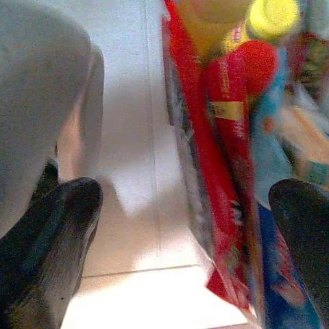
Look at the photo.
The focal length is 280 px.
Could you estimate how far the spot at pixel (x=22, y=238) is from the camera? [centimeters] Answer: Roughly 6.4 cm.
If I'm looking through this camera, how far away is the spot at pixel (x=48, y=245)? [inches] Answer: Roughly 2.5 in.
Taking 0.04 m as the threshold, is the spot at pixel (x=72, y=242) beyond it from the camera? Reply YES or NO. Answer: YES.
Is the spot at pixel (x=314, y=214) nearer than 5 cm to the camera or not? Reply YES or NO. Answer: NO.
